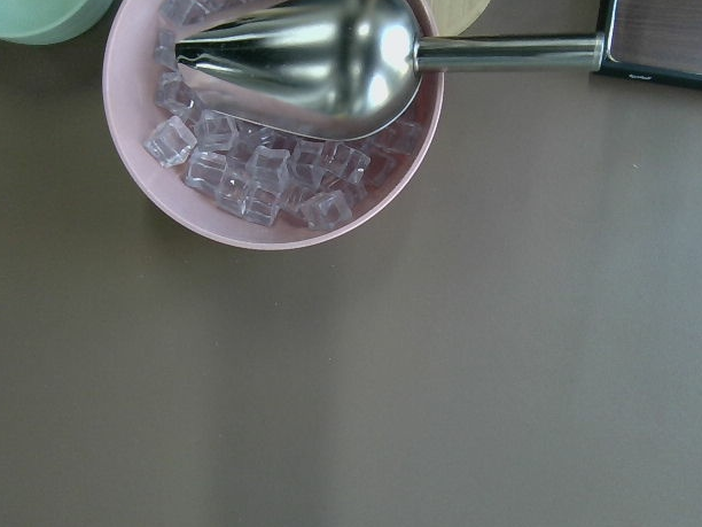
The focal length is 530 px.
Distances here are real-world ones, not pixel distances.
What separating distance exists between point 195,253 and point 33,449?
0.648ft

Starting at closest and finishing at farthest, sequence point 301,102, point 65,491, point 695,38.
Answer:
point 301,102 → point 695,38 → point 65,491

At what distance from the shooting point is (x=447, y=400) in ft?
1.307

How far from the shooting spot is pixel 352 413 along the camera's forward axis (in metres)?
0.402

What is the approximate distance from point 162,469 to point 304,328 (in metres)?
0.153

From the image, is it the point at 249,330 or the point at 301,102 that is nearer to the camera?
the point at 301,102

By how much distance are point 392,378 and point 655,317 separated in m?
0.201

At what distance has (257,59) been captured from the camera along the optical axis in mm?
297

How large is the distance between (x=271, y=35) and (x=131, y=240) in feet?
0.663

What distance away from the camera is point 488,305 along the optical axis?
397 mm

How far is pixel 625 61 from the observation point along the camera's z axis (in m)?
0.384

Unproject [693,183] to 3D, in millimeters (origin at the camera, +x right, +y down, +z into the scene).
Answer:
(255, -60, 391)

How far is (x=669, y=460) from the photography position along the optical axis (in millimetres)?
390

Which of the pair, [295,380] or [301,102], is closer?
[301,102]

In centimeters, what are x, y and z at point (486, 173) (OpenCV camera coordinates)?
(10.2, -6.7, 39.8)

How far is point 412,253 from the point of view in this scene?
0.400 m

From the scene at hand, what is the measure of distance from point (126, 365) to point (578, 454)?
0.348 m

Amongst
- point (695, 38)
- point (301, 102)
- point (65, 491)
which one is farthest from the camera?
point (65, 491)

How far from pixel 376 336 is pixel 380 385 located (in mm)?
36

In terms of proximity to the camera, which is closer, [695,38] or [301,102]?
[301,102]

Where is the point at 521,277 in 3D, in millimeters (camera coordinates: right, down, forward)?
(128, 10, 396)

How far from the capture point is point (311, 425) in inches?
15.87

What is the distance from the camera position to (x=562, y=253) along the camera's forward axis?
395 mm
